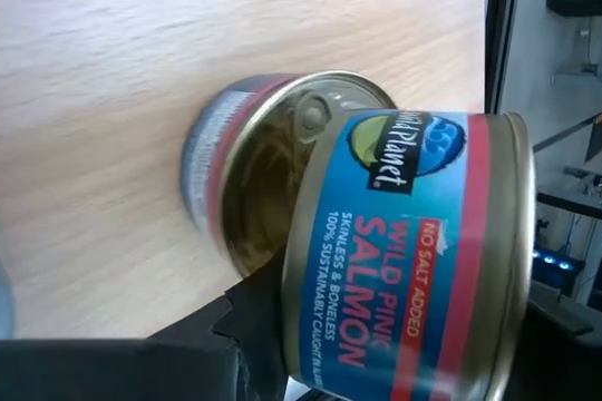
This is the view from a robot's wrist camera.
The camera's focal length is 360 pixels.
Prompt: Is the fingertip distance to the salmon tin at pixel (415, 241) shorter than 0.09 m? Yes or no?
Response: Yes.

